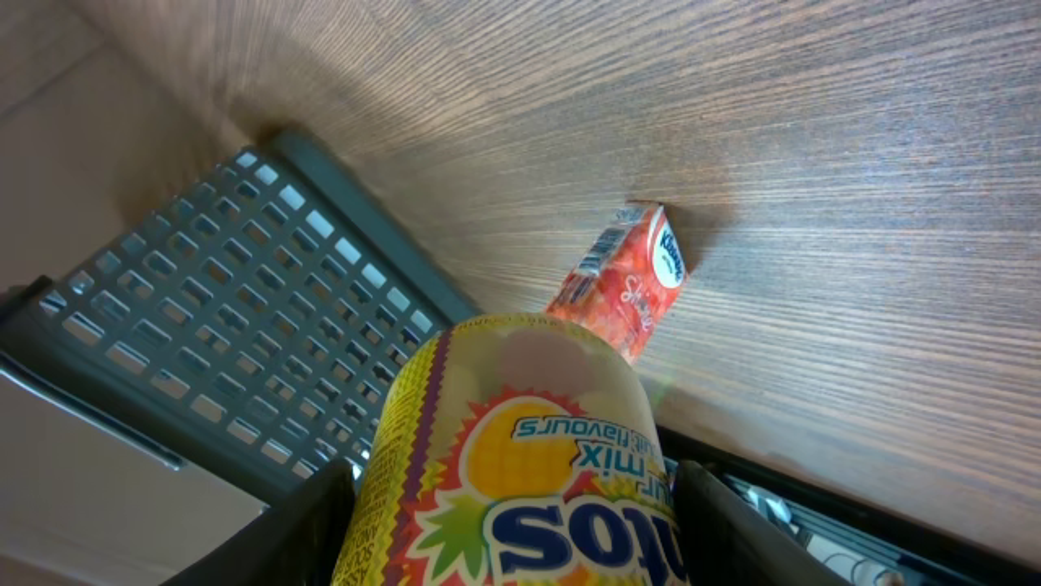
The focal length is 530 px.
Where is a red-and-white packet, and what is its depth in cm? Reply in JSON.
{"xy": [620, 290], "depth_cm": 23.5}
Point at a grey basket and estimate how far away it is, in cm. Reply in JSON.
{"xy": [222, 339], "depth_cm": 44.0}
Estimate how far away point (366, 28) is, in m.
0.280
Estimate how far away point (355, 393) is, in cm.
51.7
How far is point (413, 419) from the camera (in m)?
0.086
